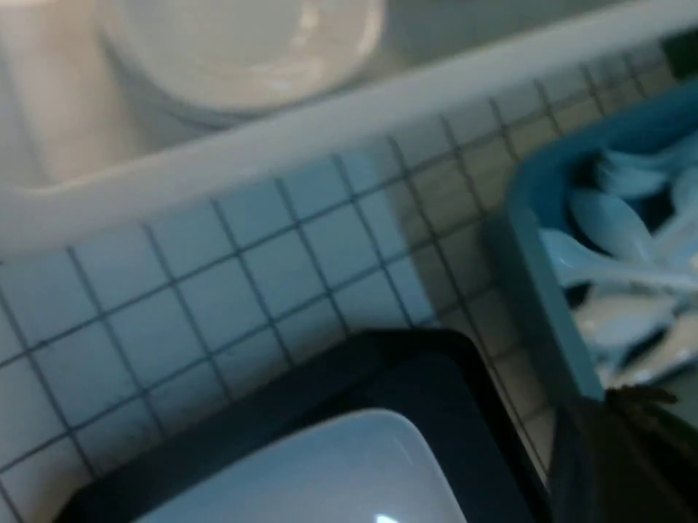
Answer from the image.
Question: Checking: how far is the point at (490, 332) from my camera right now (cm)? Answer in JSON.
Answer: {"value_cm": 42.7}

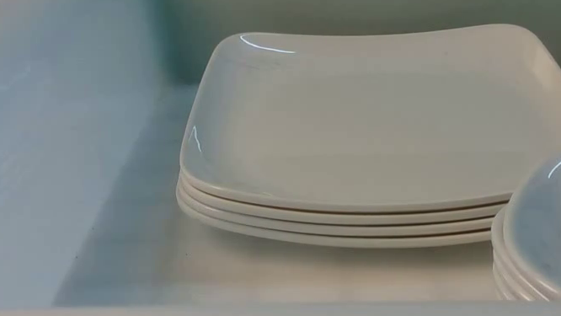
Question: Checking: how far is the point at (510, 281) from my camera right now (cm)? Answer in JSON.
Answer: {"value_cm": 25.7}

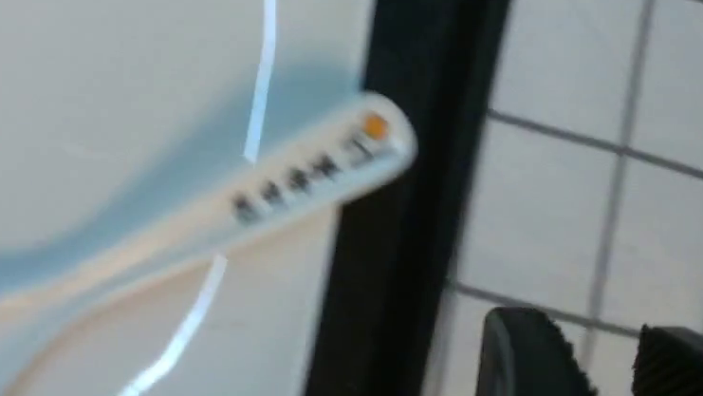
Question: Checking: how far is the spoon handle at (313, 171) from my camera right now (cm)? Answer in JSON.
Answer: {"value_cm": 21.6}

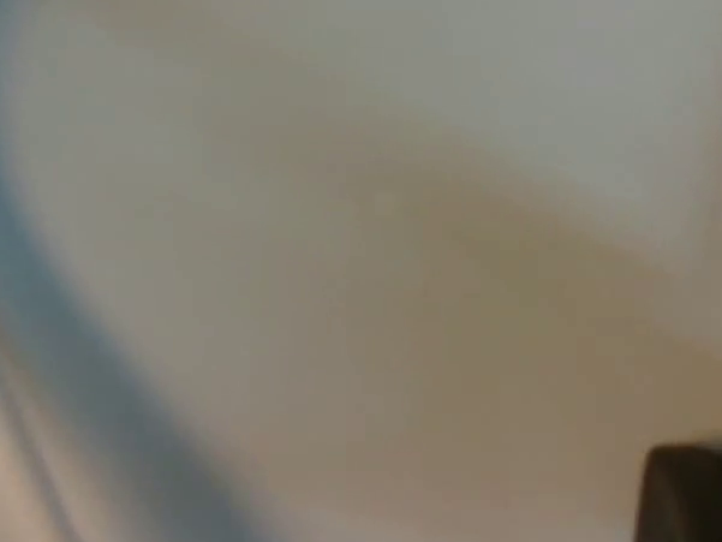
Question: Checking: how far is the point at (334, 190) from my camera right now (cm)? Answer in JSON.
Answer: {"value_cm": 11.2}

